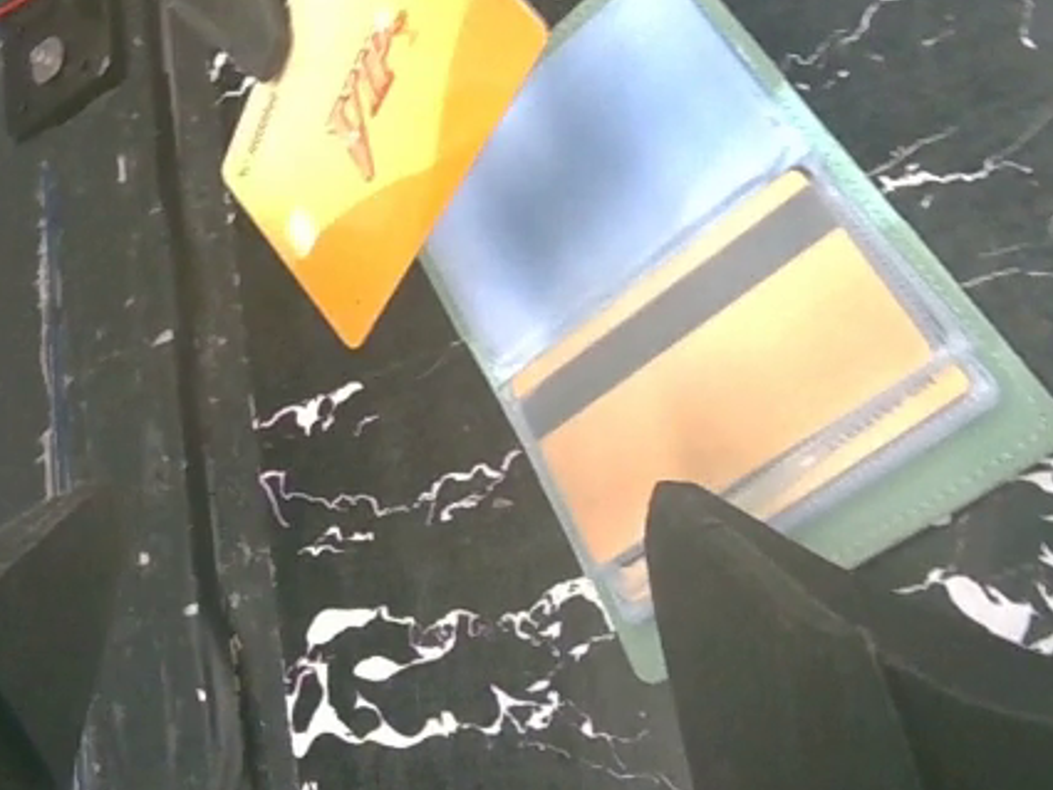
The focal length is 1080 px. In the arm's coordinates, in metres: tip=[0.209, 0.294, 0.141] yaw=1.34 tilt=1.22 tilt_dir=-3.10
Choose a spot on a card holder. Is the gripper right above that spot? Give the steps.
Card holder: pixel (724, 335)
Where the gripper would land: (683, 550)
Error right in the picture ≈ 0.018 m
Error up in the picture ≈ 0.046 m
Picture right, in the arm's axes = (cos(yaw), sin(yaw)) = (cos(1.34), sin(1.34)) = (0.229, 0.973)
Picture up, in the arm's axes = (-sin(yaw), cos(yaw)) = (-0.973, 0.229)
Move = error right * picture right + error up * picture up = 0.018 * (0.229, 0.973) + 0.046 * (-0.973, 0.229) = (-0.041, 0.028) m
New position = tip + move = (0.209, 0.294) + (-0.041, 0.028) = (0.168, 0.322) m
Distance to move = sqrt((-0.041)^2 + 0.028^2) = 0.050 m
Lined up (within 0.02 m)? 0.050 >= 0.02, so no
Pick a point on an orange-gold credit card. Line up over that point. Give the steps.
Orange-gold credit card: pixel (419, 38)
Where the gripper would land: (683, 550)
Error right in the picture ≈ -0.001 m
Error up in the picture ≈ 0.082 m
Picture right, in the arm's axes = (cos(yaw), sin(yaw)) = (cos(1.34), sin(1.34)) = (0.229, 0.973)
Picture up, in the arm's axes = (-sin(yaw), cos(yaw)) = (-0.973, 0.229)
Move = error right * picture right + error up * picture up = -0.001 * (0.229, 0.973) + 0.082 * (-0.973, 0.229) = (-0.080, 0.018) m
New position = tip + move = (0.209, 0.294) + (-0.080, 0.018) = (0.129, 0.312) m
Distance to move = sqrt((-0.080)^2 + 0.018^2) = 0.082 m
Lined up already (within 0.02 m)? 0.082 >= 0.02, so no
